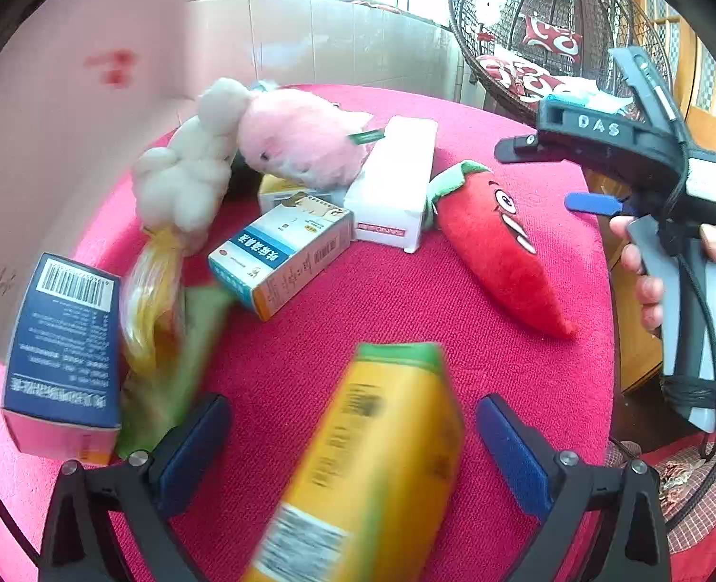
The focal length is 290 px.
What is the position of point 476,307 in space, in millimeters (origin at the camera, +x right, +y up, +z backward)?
(57, -8, -134)

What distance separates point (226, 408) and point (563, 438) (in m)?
0.138

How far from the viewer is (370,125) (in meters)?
0.296

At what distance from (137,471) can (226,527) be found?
42 mm

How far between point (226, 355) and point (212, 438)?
4.0 centimetres

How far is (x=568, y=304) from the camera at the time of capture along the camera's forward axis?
0.441 feet

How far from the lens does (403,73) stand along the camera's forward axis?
1.073 meters

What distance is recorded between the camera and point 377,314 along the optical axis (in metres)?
0.131

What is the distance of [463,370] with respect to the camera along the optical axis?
0.373 ft

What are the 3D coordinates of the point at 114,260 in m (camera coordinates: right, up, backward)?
(-0.174, 0.026, -0.157)

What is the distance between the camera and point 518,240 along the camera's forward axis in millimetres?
117

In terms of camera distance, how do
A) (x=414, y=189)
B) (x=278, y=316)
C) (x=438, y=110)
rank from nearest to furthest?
1. (x=278, y=316)
2. (x=414, y=189)
3. (x=438, y=110)

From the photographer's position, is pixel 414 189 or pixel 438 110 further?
pixel 438 110

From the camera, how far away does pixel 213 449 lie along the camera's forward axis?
8.3cm

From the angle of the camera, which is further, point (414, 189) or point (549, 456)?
point (414, 189)

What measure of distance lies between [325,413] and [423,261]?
0.092m

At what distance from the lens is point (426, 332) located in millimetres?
125

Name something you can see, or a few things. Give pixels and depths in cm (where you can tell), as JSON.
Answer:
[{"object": "yellow-green bag", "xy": [157, 311], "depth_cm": 9.8}, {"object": "blue-and-white medicine box", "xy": [280, 254], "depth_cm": 12.8}, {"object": "white box", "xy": [391, 187], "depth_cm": 15.7}, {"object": "blurred orange box", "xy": [367, 473]}, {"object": "red chili plush", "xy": [501, 244], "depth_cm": 12.0}, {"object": "dark blue box", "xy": [62, 350]}]
